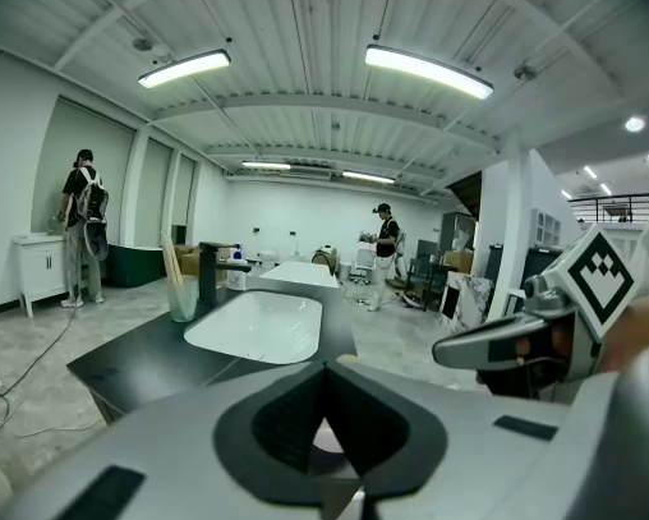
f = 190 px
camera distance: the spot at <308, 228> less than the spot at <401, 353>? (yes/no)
No
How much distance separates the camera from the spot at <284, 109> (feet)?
7.2
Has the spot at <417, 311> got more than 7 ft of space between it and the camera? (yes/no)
Yes
